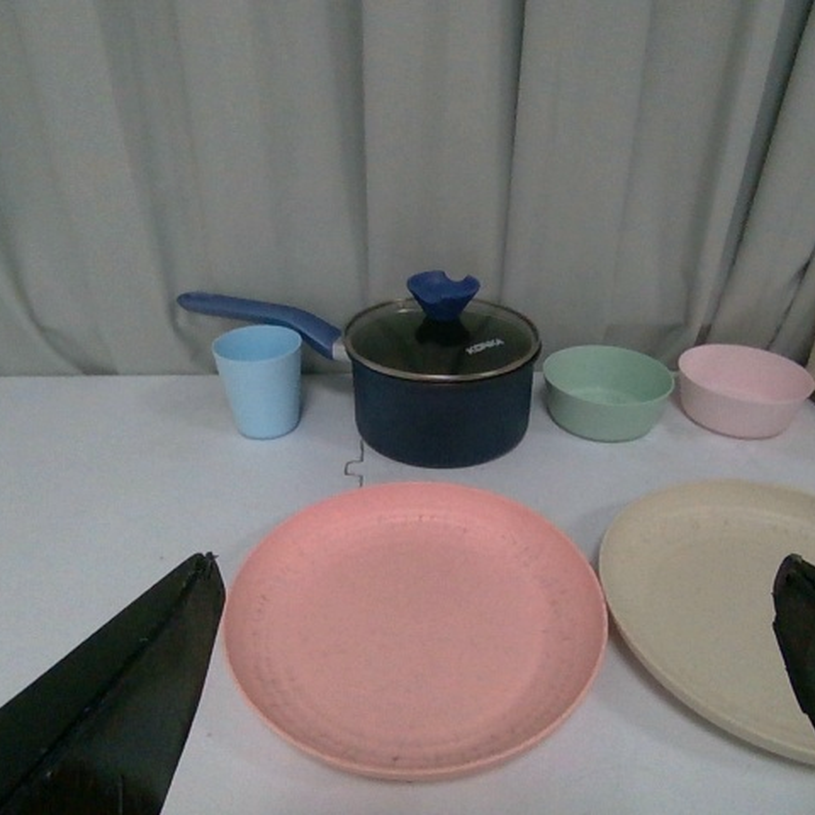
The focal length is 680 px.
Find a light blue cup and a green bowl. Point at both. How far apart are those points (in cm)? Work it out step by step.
Light blue cup: at (258, 357), depth: about 61.5 cm
Green bowl: at (610, 381), depth: about 67.0 cm
Offset in the image plane: about 33.4 cm
Depth offset = 67.0 - 61.5 = 5.5 cm
Straight-line distance = sqrt(offset in the image plane^2 + depth offset^2) = sqrt(33.4^2 + 5.5^2) = 33.8 cm
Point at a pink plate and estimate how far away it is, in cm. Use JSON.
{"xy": [416, 627], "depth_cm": 42.1}
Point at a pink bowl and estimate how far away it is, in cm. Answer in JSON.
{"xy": [741, 374], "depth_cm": 67.4}
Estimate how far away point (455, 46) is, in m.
0.520
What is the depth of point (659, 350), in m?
0.703
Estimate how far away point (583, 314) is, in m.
0.666
